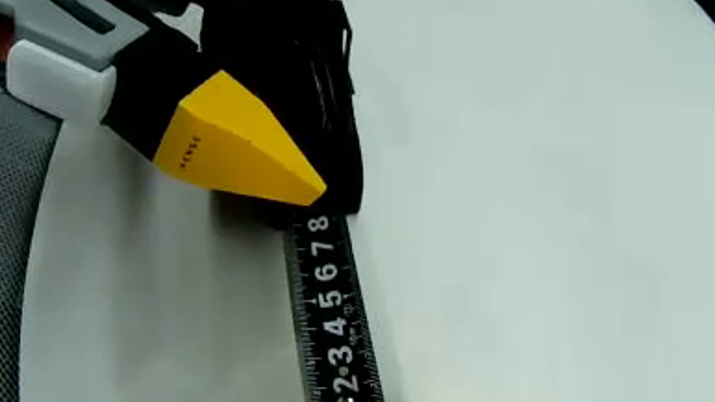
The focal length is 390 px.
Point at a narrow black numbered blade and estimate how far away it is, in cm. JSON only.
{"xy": [341, 378], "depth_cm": 11.1}
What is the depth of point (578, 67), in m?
0.189
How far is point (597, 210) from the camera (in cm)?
15.2
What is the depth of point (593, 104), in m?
0.177
